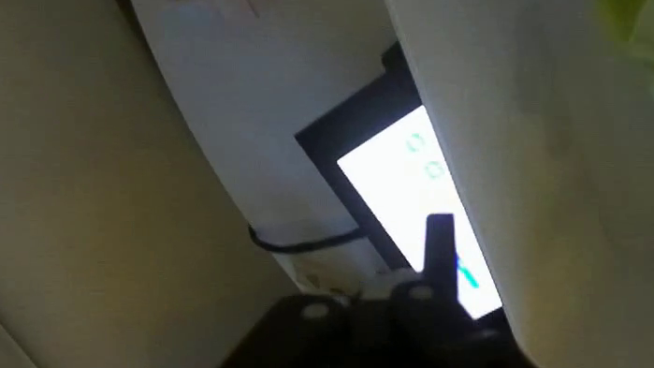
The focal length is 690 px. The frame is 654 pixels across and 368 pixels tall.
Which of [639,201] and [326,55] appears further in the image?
[326,55]

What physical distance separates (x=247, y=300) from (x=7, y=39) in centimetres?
93.6

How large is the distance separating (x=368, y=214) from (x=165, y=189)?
4.450ft

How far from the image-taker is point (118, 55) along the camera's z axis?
1.947 meters

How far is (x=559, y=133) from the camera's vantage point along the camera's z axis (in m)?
0.569

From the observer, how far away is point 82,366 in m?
1.863

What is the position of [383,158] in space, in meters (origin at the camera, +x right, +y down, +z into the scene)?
(0.055, -0.024, 0.665)

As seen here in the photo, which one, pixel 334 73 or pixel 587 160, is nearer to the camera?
pixel 587 160

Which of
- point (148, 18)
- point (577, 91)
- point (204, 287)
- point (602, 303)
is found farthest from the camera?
point (204, 287)

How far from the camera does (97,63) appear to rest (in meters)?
1.914

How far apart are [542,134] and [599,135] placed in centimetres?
5.3

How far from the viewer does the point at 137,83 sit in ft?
6.458

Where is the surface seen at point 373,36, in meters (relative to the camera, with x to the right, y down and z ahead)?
(0.047, -0.147, 0.680)

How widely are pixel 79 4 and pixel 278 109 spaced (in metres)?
1.265

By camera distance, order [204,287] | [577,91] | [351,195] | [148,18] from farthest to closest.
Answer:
1. [204,287]
2. [148,18]
3. [351,195]
4. [577,91]

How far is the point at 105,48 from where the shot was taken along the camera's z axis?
6.330ft

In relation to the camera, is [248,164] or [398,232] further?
[248,164]

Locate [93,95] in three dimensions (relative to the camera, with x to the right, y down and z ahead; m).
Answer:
(-0.596, -0.231, 1.894)

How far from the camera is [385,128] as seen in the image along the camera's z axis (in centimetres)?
64.4

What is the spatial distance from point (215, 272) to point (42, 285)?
448 mm

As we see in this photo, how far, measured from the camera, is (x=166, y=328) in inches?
77.96

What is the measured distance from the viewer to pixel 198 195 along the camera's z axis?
2.041 meters

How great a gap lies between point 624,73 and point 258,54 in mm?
440
